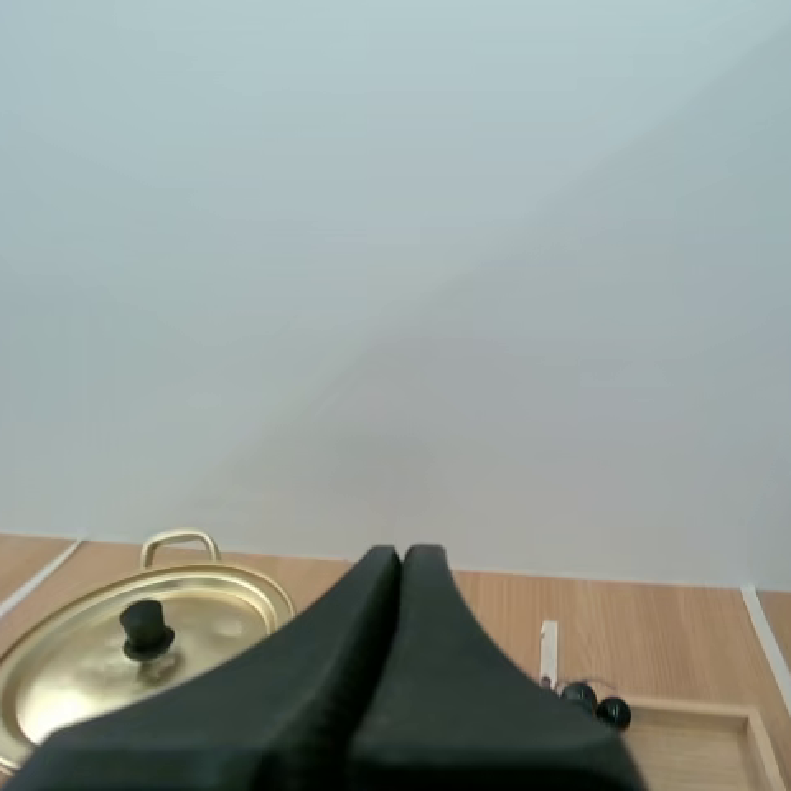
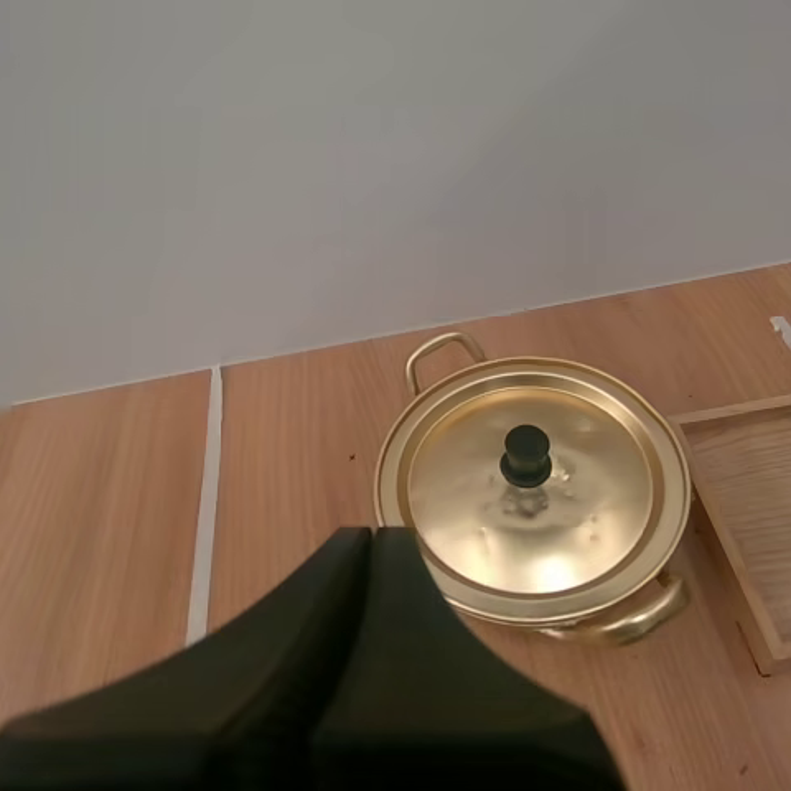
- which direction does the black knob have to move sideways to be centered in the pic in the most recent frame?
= left
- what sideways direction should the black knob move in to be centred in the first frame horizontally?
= right
